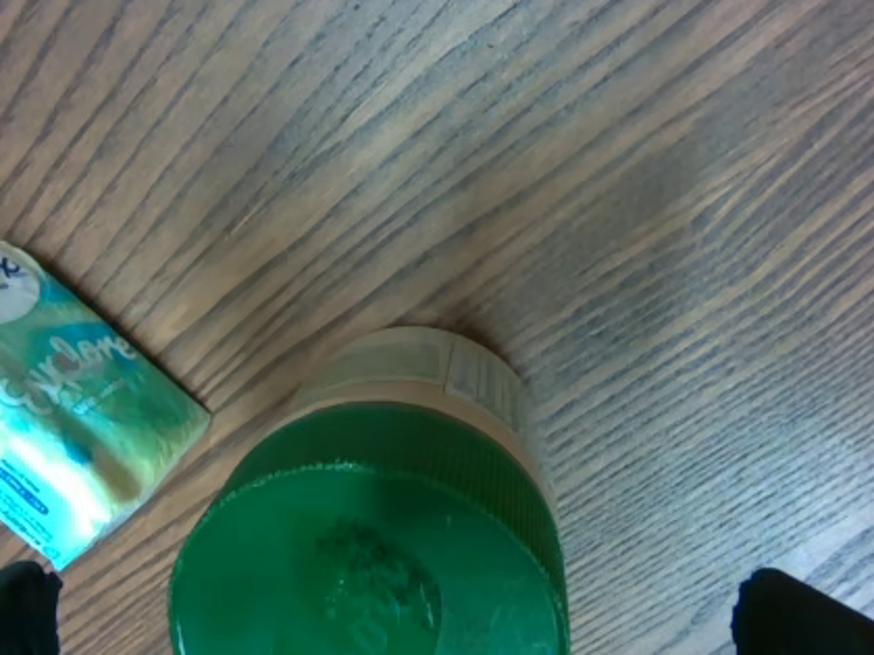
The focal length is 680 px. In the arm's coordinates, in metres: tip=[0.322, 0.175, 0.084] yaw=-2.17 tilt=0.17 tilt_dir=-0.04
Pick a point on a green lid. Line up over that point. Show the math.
Green lid: at (361, 593)
Spot straight below the gripper: (416, 578)
Gap right in the picture: about -0.009 m
Gap up in the picture: about -0.003 m
Picture right, in the arm's axes = (cos(yaw), sin(yaw)) = (cos(-2.17), sin(-2.17)) = (-0.564, -0.826)
Picture up, in the arm's axes = (-sin(yaw), cos(yaw)) = (0.826, -0.564)
Move = gap right * picture right + gap up * picture up = -0.009 * (-0.564, -0.826) + (-0.003) * (0.826, -0.564) = (0.003, 0.009) m
New position = tip + move = (0.322, 0.175) + (0.003, 0.009) = (0.325, 0.184) m
Length of the move = sqrt(0.003^2 + 0.009^2) = 0.009 m
Lined up already (within 0.02 m)? 0.009 < 0.02, so yes
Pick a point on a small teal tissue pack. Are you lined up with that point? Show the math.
Small teal tissue pack: at (7, 387)
Spot straight below the gripper: (416, 578)
Gap right in the picture: about -0.093 m
Gap up in the picture: about 0.013 m
Picture right, in the arm's axes = (cos(yaw), sin(yaw)) = (cos(-2.17), sin(-2.17)) = (-0.564, -0.826)
Picture up, in the arm's axes = (-sin(yaw), cos(yaw)) = (0.826, -0.564)
Move = gap right * picture right + gap up * picture up = -0.093 * (-0.564, -0.826) + 0.013 * (0.826, -0.564) = (0.063, 0.069) m
New position = tip + move = (0.322, 0.175) + (0.063, 0.069) = (0.385, 0.244) m
Length of the move = sqrt(0.063^2 + 0.069^2) = 0.093 m
Lined up (within 0.02 m)? 0.093 >= 0.02, so no
